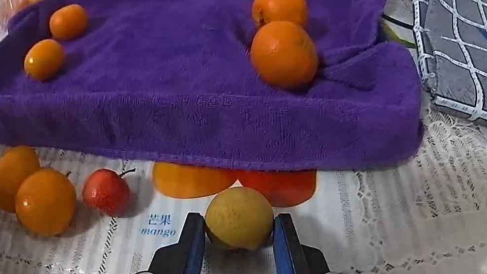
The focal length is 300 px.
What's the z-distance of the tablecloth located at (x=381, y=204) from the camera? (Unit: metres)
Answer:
0.131 metres
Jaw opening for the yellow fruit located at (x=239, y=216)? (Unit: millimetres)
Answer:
26 millimetres
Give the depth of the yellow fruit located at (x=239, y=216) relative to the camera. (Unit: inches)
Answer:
4.3 inches
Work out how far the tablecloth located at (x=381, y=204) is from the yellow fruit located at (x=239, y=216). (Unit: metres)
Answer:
0.071 metres
